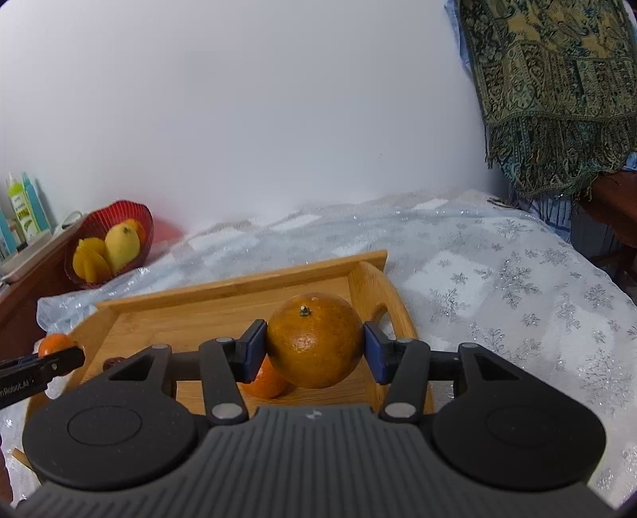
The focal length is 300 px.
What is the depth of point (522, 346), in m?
0.181
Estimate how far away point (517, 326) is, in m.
0.201
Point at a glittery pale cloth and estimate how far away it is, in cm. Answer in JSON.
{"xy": [478, 272], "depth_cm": 27.3}
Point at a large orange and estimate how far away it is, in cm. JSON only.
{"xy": [315, 331], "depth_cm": 11.3}
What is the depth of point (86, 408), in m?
0.045
